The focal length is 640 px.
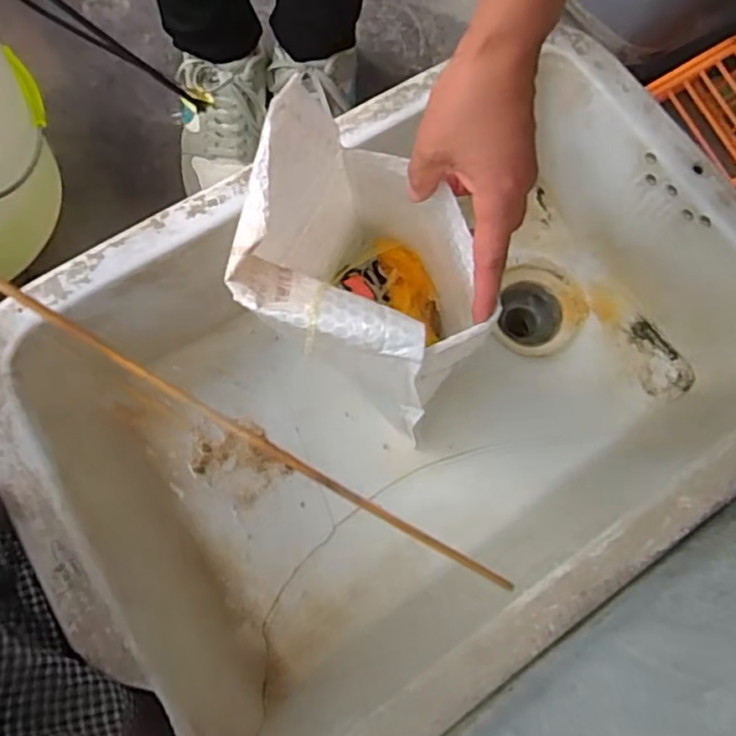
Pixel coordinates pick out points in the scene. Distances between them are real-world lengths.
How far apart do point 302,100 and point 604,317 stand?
0.424 meters

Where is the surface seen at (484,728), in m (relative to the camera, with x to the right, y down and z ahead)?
(0.067, 0.206, 0.399)

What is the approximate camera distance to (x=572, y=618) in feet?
1.448

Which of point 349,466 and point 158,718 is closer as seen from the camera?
point 158,718

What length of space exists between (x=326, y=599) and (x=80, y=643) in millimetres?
224

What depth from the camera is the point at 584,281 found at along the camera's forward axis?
668mm

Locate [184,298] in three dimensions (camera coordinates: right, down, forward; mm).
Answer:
(-148, -58, 512)

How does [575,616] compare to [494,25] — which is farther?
[575,616]

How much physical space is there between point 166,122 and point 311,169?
42.9 cm

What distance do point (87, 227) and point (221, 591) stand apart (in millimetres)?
402

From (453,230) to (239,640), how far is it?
38.4 centimetres

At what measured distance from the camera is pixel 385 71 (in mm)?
754

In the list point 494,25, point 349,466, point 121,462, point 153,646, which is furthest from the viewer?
point 349,466

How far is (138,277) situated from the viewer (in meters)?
0.477

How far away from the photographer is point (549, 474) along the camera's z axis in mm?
619

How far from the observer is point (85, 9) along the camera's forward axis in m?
0.746

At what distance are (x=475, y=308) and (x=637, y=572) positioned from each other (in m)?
0.216

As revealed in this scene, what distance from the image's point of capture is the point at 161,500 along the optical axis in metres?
0.584

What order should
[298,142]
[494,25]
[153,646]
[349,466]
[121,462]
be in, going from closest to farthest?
[494,25] → [298,142] → [153,646] → [121,462] → [349,466]

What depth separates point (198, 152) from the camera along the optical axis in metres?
0.673

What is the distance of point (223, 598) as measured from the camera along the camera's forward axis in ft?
1.879

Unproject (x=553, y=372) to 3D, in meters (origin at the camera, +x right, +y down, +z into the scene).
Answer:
(0.187, 0.001, 0.659)
